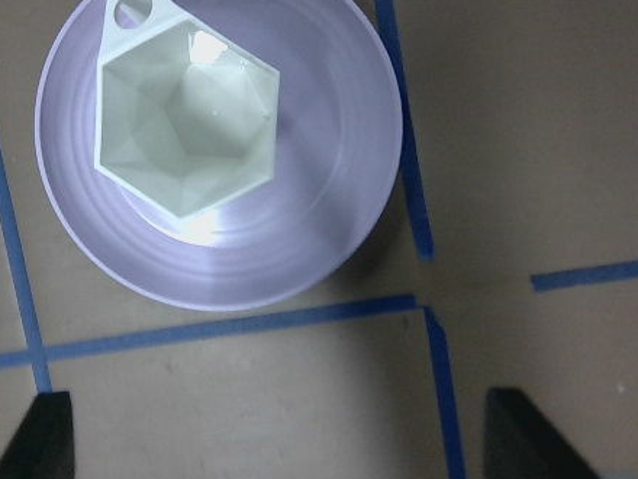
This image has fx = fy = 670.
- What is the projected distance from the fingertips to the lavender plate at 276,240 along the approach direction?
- 225 millimeters.
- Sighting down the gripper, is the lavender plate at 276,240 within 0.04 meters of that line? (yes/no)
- Yes.
